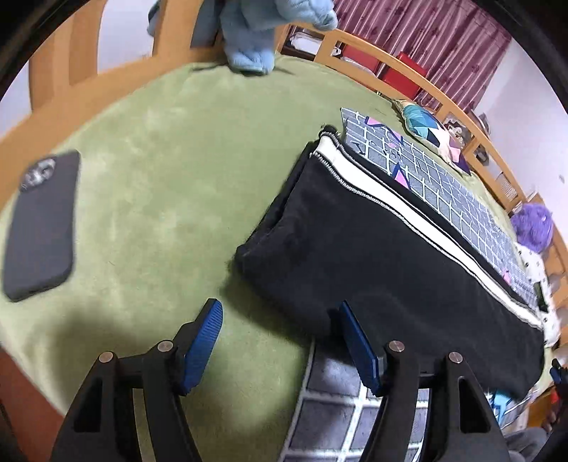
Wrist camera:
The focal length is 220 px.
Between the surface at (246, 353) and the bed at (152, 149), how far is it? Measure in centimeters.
18.8 cm
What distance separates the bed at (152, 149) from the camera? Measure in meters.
0.165 m
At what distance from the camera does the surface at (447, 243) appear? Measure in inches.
8.9 in
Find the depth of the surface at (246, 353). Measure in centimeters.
10.7 cm
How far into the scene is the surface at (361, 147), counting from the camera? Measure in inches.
12.0 in
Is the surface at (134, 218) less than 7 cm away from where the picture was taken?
No
